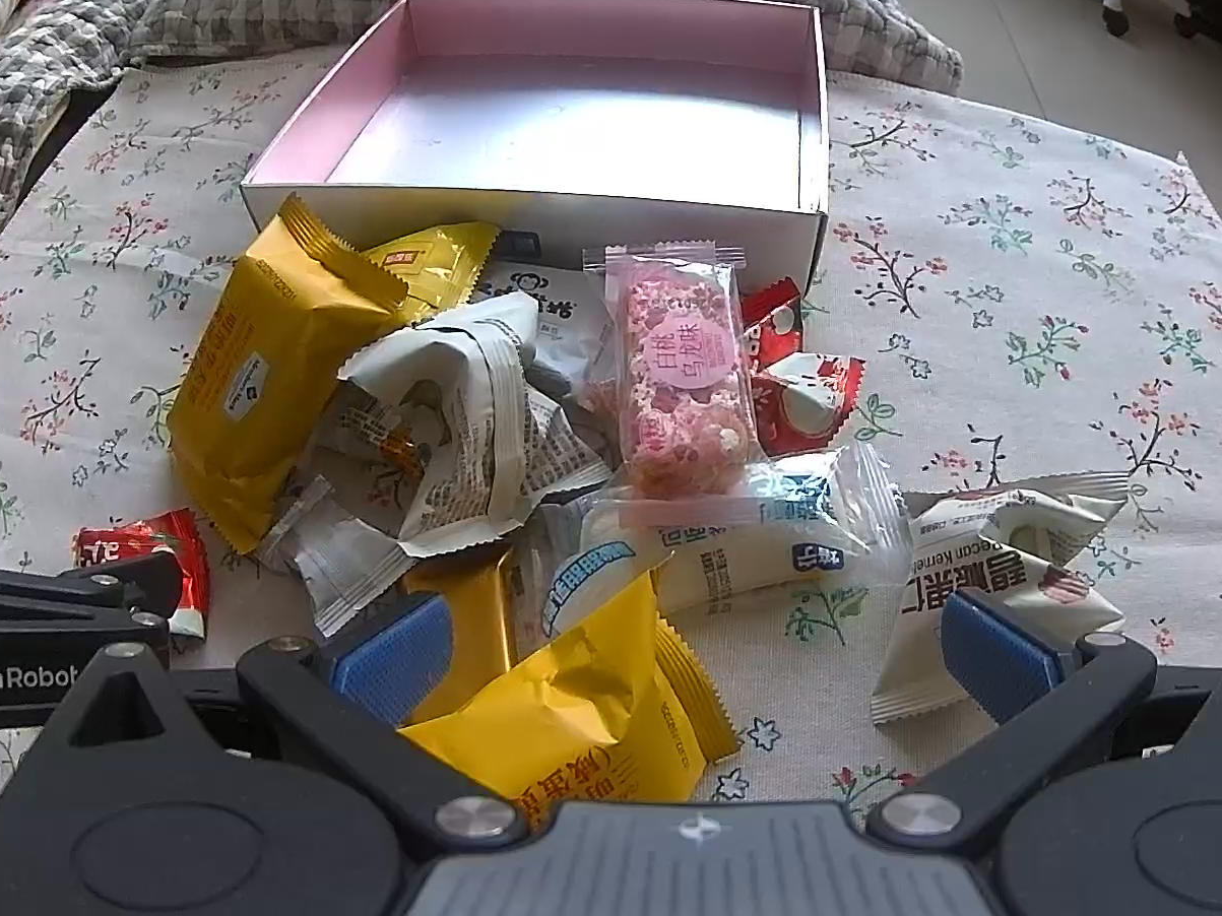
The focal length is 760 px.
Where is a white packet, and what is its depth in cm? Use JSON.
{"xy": [491, 447], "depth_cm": 21.8}
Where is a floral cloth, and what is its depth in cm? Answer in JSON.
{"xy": [1044, 296], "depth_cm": 32.7}
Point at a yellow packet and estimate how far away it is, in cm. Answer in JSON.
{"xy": [299, 305], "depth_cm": 21.7}
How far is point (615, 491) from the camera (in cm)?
23.5
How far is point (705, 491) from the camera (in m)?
0.217
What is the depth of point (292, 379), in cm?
21.9
